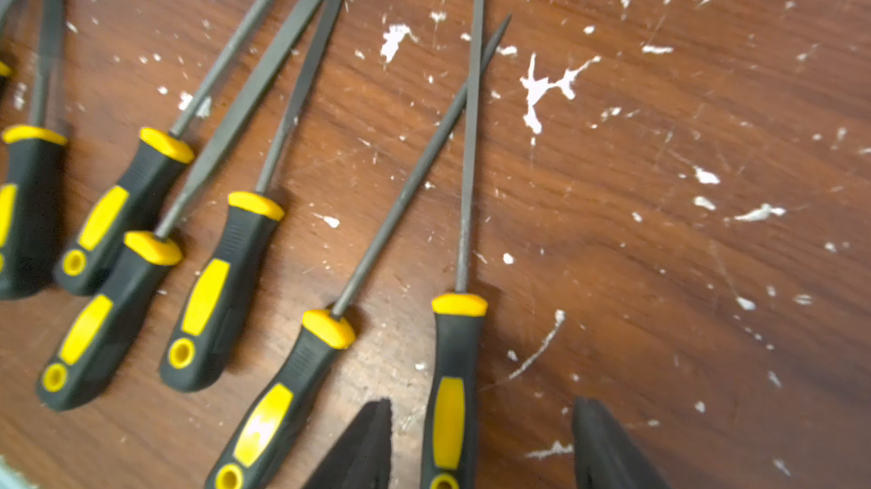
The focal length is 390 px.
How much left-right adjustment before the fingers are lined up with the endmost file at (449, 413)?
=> 0.8 centimetres left
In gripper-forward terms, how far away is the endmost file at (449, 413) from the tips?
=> 1.4 centimetres
